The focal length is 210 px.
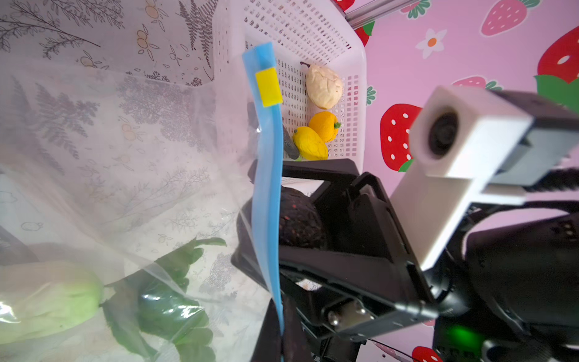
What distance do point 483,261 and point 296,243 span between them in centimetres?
13.6

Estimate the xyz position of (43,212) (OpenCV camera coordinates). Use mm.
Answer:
(-217, 25, 172)

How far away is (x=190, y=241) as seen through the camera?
276mm

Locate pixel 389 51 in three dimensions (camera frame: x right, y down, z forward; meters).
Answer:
(0.283, -0.343, 0.612)

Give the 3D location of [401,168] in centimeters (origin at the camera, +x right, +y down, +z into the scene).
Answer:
(32.6, -3.2, 61.7)

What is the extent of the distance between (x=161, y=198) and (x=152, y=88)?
0.396 feet

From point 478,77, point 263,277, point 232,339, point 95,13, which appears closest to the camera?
point 263,277

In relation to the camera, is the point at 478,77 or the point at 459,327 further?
the point at 478,77

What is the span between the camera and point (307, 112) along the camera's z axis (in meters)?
0.474

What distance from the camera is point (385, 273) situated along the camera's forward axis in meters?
0.103

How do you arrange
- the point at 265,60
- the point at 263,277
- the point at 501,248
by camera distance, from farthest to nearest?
the point at 501,248
the point at 263,277
the point at 265,60

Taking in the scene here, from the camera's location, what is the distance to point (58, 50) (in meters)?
0.179

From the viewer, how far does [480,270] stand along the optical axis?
144mm

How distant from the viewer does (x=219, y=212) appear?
31.0 centimetres

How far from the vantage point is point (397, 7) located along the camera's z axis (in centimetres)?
58.7

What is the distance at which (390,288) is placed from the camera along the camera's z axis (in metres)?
0.100

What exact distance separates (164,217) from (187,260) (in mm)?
66

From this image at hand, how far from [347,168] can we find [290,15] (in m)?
0.285

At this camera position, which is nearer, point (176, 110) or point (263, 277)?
point (263, 277)

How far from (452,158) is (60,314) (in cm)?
30.0

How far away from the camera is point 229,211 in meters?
0.323

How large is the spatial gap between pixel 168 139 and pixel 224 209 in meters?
0.121

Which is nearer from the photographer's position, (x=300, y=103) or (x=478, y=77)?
(x=300, y=103)
